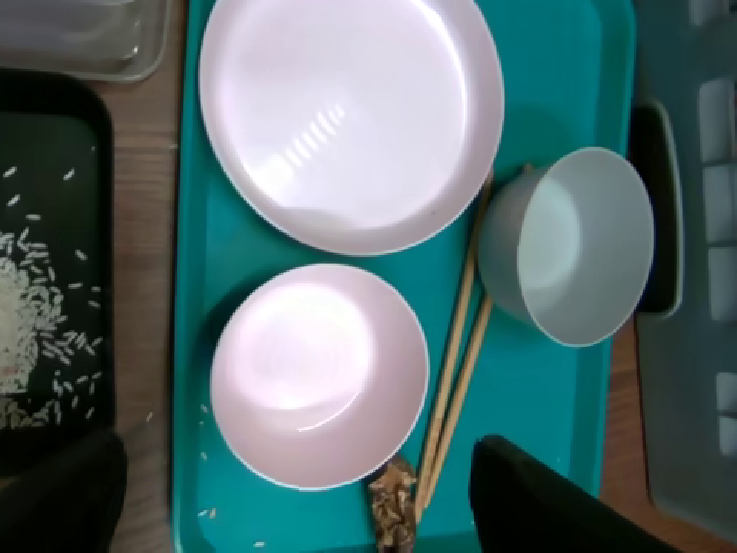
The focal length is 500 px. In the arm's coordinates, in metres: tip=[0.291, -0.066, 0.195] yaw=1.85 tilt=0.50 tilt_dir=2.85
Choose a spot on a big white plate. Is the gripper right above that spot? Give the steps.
Big white plate: at (352, 86)
Where the gripper would land: (200, 322)
Offset right in the picture ~ 0.089 m
Offset up in the picture ~ 0.140 m
Picture right, in the arm's axes = (cos(yaw), sin(yaw)) = (cos(1.85), sin(1.85)) = (-0.276, 0.961)
Picture up, in the arm's axes = (-sin(yaw), cos(yaw)) = (-0.961, -0.276)
Move = offset right * picture right + offset up * picture up = 0.089 * (-0.276, 0.961) + 0.140 * (-0.961, -0.276) = (-0.159, 0.047) m
Goal = tip + move = (0.291, -0.066) + (-0.159, 0.047) = (0.132, -0.019) m
Distance to move = sqrt((-0.159)**2 + 0.047**2) = 0.166 m
Lined up (within 0.02 m)? 0.166 >= 0.02, so no
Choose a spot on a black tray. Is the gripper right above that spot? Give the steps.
Black tray: at (34, 112)
Where the gripper would land: (200, 322)
Offset right in the picture ~ -0.085 m
Offset up in the picture ~ 0.112 m
Picture right, in the arm's axes = (cos(yaw), sin(yaw)) = (cos(1.85), sin(1.85)) = (-0.276, 0.961)
Picture up, in the arm's axes = (-sin(yaw), cos(yaw)) = (-0.961, -0.276)
Move = offset right * picture right + offset up * picture up = -0.085 * (-0.276, 0.961) + 0.112 * (-0.961, -0.276) = (-0.084, -0.113) m
Goal = tip + move = (0.291, -0.066) + (-0.084, -0.113) = (0.207, -0.179) m
Distance to move = sqrt((-0.084)**2 + (-0.113)**2) = 0.141 m
Lined up (within 0.02 m)? 0.141 >= 0.02, so no
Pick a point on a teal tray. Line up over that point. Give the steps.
Teal tray: at (536, 400)
Where the gripper would land: (200, 322)
Offset right in the picture ~ 0.237 m
Offset up in the picture ~ -0.063 m
Picture right, in the arm's axes = (cos(yaw), sin(yaw)) = (cos(1.85), sin(1.85)) = (-0.276, 0.961)
Picture up, in the arm's axes = (-sin(yaw), cos(yaw)) = (-0.961, -0.276)
Move = offset right * picture right + offset up * picture up = 0.237 * (-0.276, 0.961) + (-0.063) * (-0.961, -0.276) = (-0.005, 0.245) m
Goal = tip + move = (0.291, -0.066) + (-0.005, 0.245) = (0.286, 0.179) m
Distance to move = sqrt((-0.005)**2 + 0.245**2) = 0.245 m
Lined up before moving (within 0.02 m)? 0.245 >= 0.02, so no
